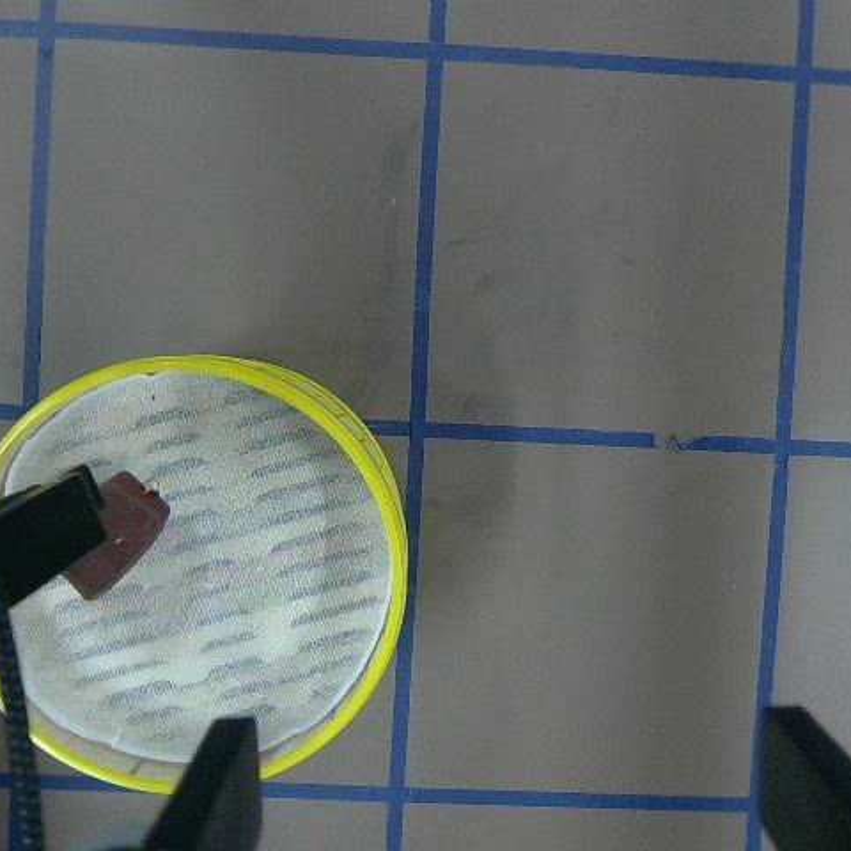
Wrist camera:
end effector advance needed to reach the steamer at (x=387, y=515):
10.0 in
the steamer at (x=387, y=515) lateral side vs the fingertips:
Left
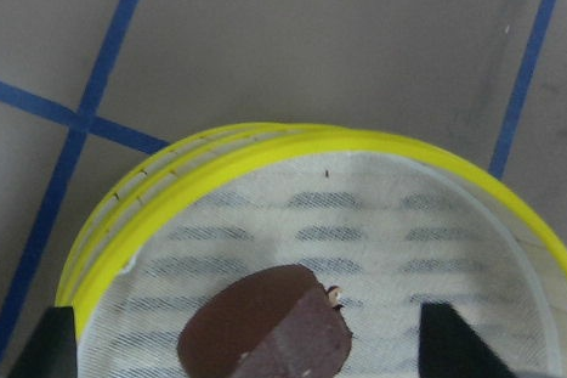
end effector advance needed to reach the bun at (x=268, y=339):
1.4 in
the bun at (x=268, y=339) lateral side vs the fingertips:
Right
